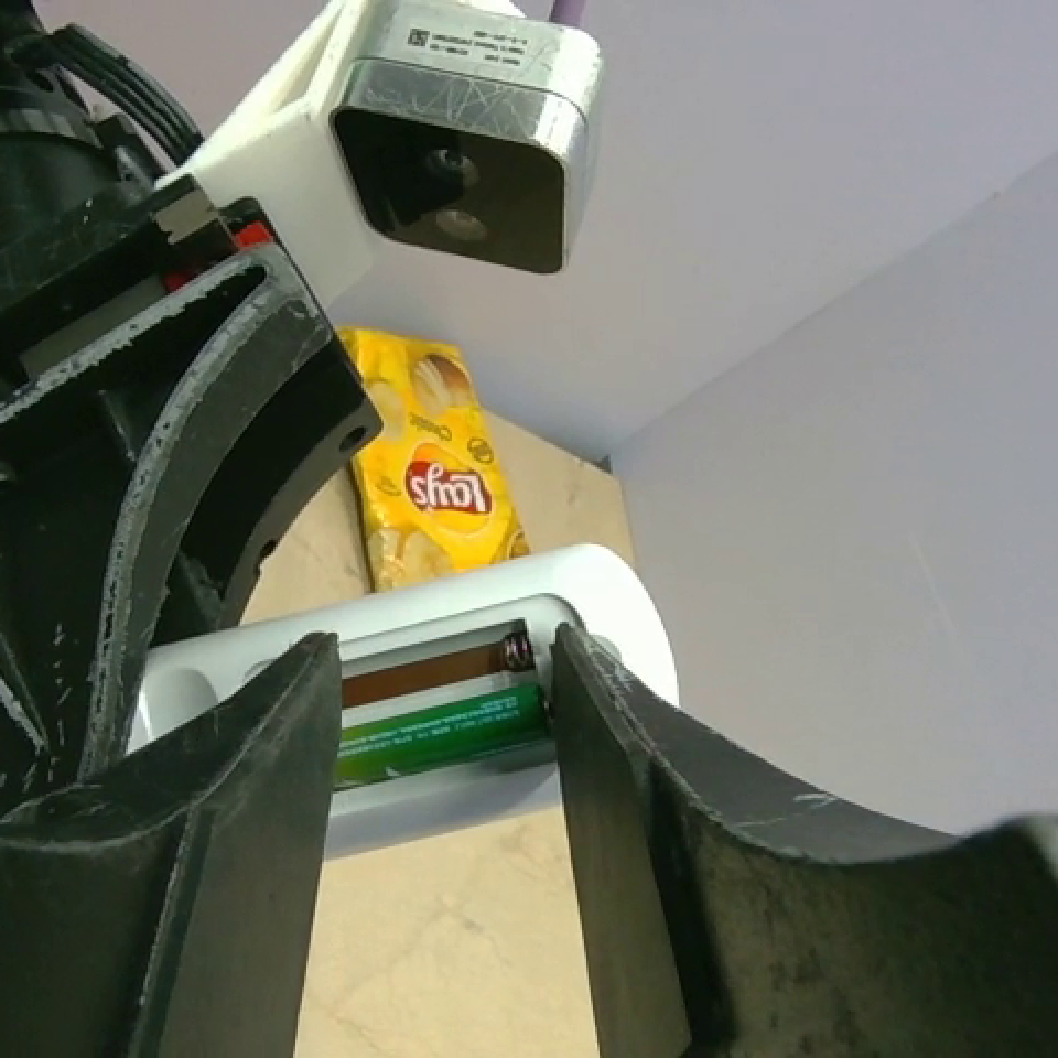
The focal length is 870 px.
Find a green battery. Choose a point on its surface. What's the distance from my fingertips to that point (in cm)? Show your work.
Where the fingertips would meet: pixel (439, 647), depth ≈ 14.9 cm
Green battery: pixel (470, 728), depth ≈ 14.1 cm
Ahead = object depth - fingertip depth = 14.1 - 14.9 = -0.8 cm
Right of the fingertips ≈ 0.5 cm
Down from the fingertips ≈ 1.2 cm
Distance = sqrt(ahead^2 + right^2 + down^2) = sqrt((-0.8)^2 + 0.5^2 + 1.2^2) = 1.5 cm
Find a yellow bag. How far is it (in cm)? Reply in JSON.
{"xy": [437, 508], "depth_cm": 63.3}
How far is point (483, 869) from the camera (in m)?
0.540
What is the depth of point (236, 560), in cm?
17.6
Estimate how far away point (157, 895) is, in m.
0.061
